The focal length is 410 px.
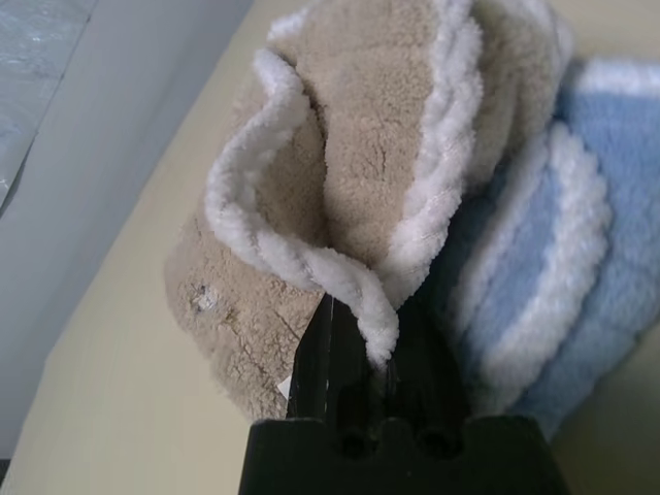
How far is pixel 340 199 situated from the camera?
111 mm

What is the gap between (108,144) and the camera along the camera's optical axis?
2.353 feet

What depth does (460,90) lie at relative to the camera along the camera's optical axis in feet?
0.317

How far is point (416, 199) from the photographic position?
97mm

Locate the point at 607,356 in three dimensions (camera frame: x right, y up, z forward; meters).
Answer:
(0.075, -0.029, 0.107)

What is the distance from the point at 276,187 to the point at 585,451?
10.9cm

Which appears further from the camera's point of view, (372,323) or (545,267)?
(545,267)

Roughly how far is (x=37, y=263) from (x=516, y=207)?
926mm

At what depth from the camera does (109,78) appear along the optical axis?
661 millimetres

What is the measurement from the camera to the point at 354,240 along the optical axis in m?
0.108

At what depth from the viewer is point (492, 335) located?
0.368 feet

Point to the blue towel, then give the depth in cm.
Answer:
(594,236), 10.6 cm

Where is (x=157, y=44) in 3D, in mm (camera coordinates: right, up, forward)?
(-272, 331, 656)

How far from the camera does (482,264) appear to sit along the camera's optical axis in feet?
0.379

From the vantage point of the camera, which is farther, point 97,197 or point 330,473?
point 97,197

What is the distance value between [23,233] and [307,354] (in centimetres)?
87.6

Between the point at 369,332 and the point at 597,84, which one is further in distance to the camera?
the point at 597,84

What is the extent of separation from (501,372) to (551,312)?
0.020 meters

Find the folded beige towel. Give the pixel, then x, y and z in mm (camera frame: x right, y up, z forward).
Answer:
(376, 134), at (14, 30, 106)
